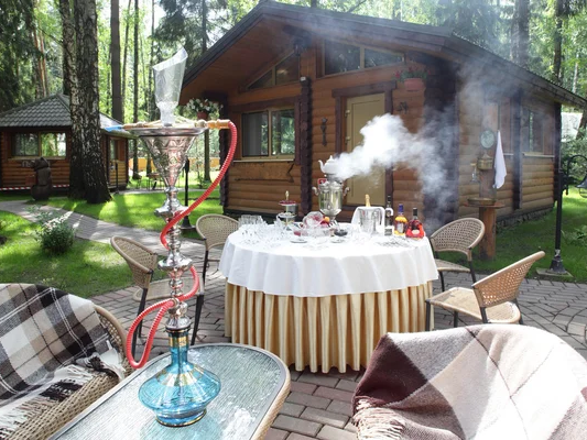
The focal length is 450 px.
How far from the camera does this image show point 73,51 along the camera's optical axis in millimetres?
11593

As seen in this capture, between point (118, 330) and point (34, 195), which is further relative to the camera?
point (34, 195)

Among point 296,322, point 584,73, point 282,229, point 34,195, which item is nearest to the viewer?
point 296,322

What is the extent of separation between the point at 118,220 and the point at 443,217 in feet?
22.7

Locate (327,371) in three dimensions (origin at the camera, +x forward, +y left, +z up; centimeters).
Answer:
(308, -23, -103)

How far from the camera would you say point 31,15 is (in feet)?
55.2

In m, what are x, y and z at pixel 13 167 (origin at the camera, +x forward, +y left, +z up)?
(16.40, 10.14, 1.89)

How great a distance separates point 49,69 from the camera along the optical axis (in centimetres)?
3157

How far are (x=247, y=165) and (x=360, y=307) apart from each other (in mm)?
7774

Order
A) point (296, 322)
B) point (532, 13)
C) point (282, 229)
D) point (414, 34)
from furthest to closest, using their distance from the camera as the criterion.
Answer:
point (532, 13) → point (414, 34) → point (282, 229) → point (296, 322)

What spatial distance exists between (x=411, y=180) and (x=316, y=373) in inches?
206

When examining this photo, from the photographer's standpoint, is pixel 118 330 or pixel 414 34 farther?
pixel 414 34

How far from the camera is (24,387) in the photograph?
2.08m

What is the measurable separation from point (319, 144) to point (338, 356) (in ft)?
21.2

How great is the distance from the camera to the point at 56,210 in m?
11.1

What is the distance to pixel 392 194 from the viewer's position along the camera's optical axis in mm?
8023

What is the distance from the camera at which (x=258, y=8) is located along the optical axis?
8.05m

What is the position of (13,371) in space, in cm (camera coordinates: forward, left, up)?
(212, 131, -71)

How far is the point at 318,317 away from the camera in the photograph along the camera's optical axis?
10.1 ft

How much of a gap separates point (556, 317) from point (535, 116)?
8.13 meters

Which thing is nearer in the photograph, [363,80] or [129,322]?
[129,322]

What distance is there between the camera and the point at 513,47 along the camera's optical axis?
15.5m

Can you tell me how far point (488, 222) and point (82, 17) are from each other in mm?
10657
